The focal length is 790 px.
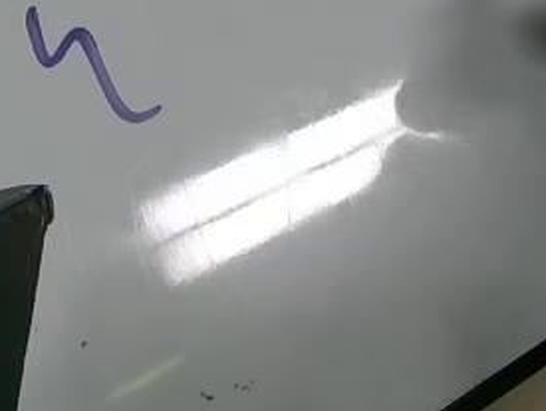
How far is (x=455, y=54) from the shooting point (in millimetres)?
199

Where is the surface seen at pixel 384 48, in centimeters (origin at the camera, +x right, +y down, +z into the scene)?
(2.8, -3.9, 19.3)

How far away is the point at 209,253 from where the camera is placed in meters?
0.167

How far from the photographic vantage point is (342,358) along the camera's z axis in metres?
0.169

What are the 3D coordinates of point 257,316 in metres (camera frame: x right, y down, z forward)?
(-0.003, 0.023, 0.166)

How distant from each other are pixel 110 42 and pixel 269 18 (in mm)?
39

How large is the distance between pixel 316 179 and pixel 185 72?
0.039 meters

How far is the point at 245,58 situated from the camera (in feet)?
0.597

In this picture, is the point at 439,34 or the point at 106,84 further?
the point at 439,34

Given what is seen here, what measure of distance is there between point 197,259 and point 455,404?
6.4 centimetres

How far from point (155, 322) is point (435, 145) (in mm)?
80

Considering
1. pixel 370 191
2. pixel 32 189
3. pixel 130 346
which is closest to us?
pixel 32 189

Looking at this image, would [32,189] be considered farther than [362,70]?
No

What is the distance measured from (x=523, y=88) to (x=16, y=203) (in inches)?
5.79

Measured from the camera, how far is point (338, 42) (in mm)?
190

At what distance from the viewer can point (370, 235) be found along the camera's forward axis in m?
0.178

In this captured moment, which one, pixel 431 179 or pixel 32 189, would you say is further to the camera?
pixel 431 179

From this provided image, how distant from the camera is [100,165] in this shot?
166mm

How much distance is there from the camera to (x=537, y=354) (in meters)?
0.180

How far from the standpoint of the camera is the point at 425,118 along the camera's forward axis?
19.1 centimetres

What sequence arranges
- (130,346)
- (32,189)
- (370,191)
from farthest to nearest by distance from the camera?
(370,191)
(130,346)
(32,189)

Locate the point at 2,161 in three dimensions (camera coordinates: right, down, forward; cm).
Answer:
(-5.6, -0.9, 16.0)

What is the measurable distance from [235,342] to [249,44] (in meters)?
0.070
